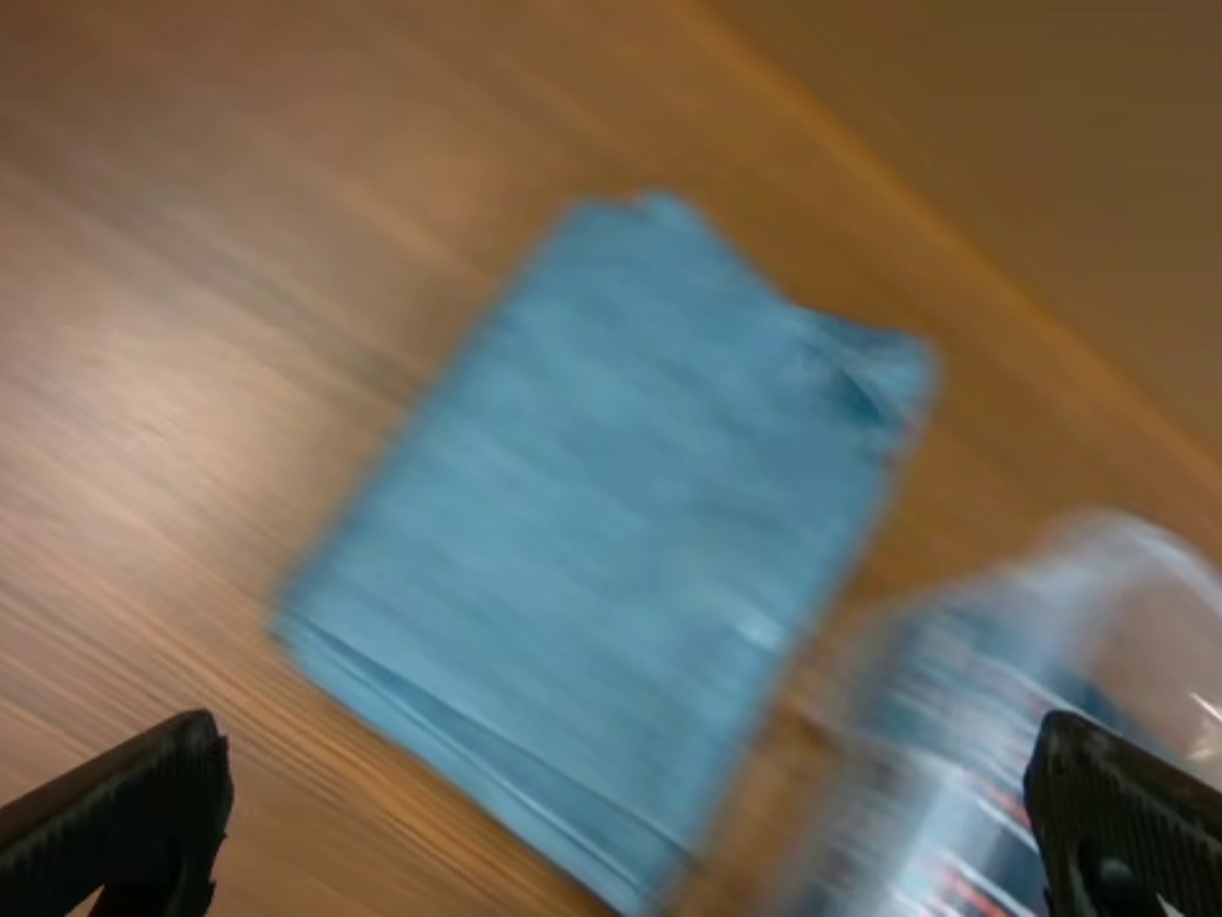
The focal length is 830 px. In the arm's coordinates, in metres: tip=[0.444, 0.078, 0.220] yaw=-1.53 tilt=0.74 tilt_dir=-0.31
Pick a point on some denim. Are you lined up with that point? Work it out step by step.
Denim: pixel (568, 582)
Spot straight below the gripper: (463, 686)
Error right in the picture ≈ 0.034 m
Error up in the picture ≈ 0.036 m
Picture right, in the arm's axes = (cos(yaw), sin(yaw)) = (cos(-1.53), sin(-1.53)) = (0.041, -0.999)
Picture up, in the arm's axes = (-sin(yaw), cos(yaw)) = (0.999, 0.041)
Move = error right · picture right + error up · picture up = 0.034 · (0.041, -0.999) + 0.036 · (0.999, 0.041) = (0.037, -0.032) m
Goal = tip + move = (0.444, 0.078) + (0.037, -0.032) = (0.481, 0.046) m
Distance to move = √(0.037² + (-0.032)²) = 0.049 m
Lined up (within 0.02 m)? 0.049 ≥ 0.02, so no
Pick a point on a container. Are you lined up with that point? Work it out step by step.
Container: pixel (1106, 627)
Spot straight below the gripper: (463, 686)
Error right in the picture ≈ 0.218 m
Error up in the picture ≈ 0.020 m
Picture right, in the arm's axes = (cos(yaw), sin(yaw)) = (cos(-1.53), sin(-1.53)) = (0.041, -0.999)
Picture up, in the arm's axes = (-sin(yaw), cos(yaw)) = (0.999, 0.041)
Move = error right · picture right + error up · picture up = 0.218 · (0.041, -0.999) + 0.020 · (0.999, 0.041) = (0.029, -0.217) m
Goal = tip + move = (0.444, 0.078) + (0.029, -0.217) = (0.473, -0.139) m
Distance to move = √(0.029² + (-0.217)²) = 0.219 m
Lined up (within 0.02 m)? 0.219 ≥ 0.02, so no
